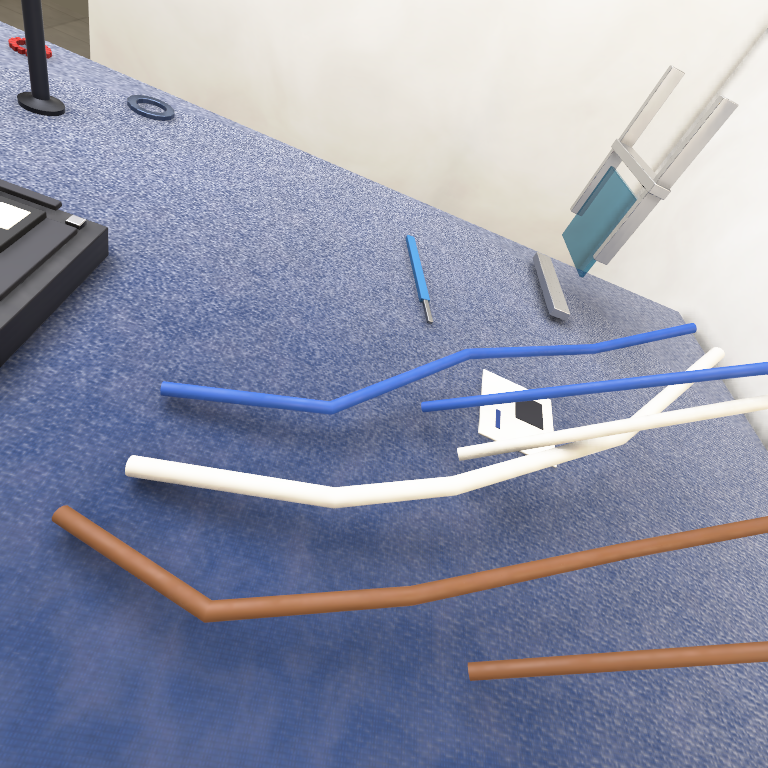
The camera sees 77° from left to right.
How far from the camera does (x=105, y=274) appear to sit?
0.629 m

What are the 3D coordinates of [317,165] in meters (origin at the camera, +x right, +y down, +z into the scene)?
(-0.153, -0.502, 1.100)

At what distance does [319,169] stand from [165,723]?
3.422 ft

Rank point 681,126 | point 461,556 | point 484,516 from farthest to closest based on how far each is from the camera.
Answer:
point 681,126
point 484,516
point 461,556

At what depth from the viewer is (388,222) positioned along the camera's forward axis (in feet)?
3.415

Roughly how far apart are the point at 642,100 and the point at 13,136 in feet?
5.627

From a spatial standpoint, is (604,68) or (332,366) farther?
(604,68)

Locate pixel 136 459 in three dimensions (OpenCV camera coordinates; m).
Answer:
(-0.231, 0.070, 0.446)

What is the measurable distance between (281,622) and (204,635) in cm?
6.5

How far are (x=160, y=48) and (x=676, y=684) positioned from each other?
2.041 meters

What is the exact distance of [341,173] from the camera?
1120 millimetres

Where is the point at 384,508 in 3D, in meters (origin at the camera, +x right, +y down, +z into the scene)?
(0.001, 0.143, 0.549)

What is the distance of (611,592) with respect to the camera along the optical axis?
0.591 meters

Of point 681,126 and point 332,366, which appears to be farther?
point 681,126

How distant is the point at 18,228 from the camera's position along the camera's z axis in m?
0.542

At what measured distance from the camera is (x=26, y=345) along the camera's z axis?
51.7 centimetres

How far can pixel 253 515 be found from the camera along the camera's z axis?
0.485 m

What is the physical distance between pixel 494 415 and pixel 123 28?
1.734m

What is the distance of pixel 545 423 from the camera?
764 millimetres

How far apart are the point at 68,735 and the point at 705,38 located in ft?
6.748

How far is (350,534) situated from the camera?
511mm

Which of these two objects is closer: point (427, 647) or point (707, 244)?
point (427, 647)

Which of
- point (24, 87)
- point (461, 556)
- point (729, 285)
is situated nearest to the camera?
point (461, 556)
